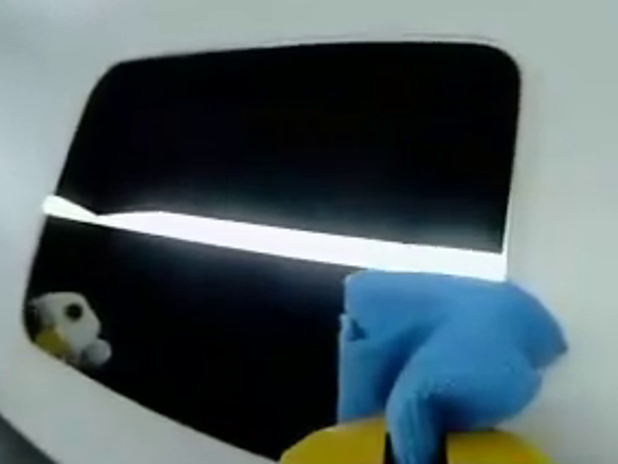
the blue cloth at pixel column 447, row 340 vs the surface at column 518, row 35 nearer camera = the blue cloth at pixel column 447, row 340
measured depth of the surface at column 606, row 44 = 13.6 cm
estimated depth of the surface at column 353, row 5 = 18.7 cm
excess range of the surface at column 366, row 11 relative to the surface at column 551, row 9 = 3.4 cm
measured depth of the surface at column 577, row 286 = 12.0 cm
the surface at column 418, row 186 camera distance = 14.6 cm
